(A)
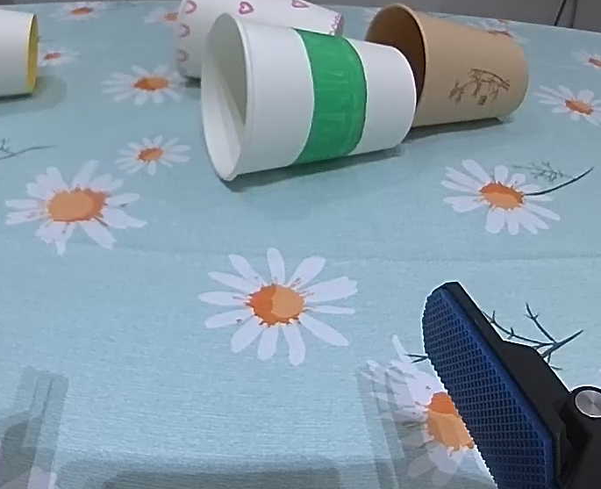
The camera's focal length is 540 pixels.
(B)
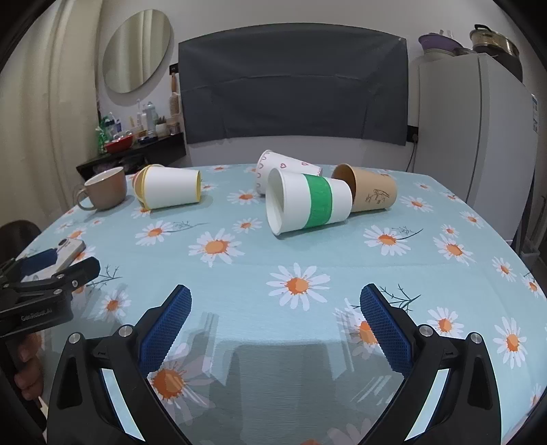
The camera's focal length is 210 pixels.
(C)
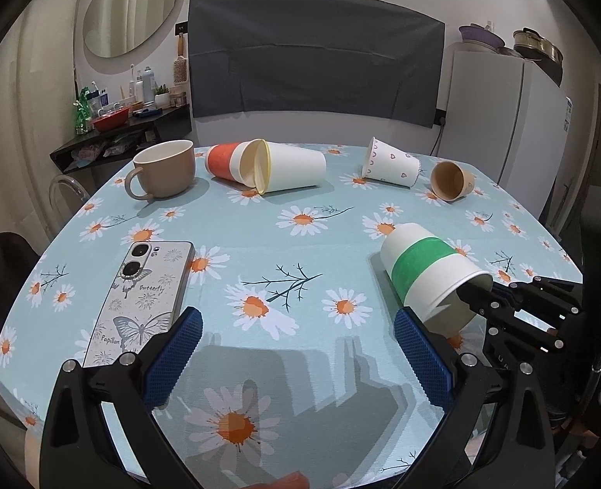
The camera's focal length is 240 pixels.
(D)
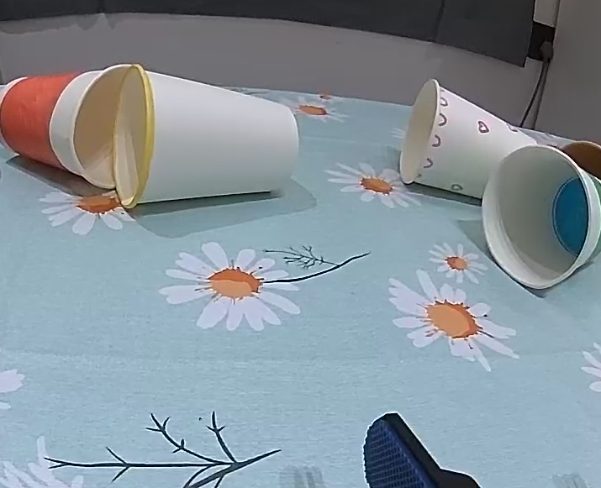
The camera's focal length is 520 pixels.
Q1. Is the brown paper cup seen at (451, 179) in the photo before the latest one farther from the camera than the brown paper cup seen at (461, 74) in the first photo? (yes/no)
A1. Yes.

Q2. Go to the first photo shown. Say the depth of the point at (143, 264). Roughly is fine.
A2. 20cm.

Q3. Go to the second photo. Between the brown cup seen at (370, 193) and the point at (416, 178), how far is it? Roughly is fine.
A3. 32cm.

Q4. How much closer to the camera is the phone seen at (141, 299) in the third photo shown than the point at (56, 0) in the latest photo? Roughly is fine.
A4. 67cm.

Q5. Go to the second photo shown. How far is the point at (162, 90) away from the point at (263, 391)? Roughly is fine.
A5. 128cm.

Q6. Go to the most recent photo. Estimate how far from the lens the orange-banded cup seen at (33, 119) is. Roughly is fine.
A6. 26cm.

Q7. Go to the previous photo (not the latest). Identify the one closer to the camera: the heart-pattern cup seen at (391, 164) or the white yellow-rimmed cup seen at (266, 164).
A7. The white yellow-rimmed cup.

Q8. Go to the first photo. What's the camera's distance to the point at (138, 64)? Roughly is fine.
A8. 35cm.

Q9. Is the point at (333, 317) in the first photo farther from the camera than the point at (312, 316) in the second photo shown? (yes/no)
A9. Yes.

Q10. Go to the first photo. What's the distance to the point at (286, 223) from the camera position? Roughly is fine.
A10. 23cm.

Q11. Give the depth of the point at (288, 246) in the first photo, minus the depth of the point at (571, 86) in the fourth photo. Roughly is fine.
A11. -80cm.

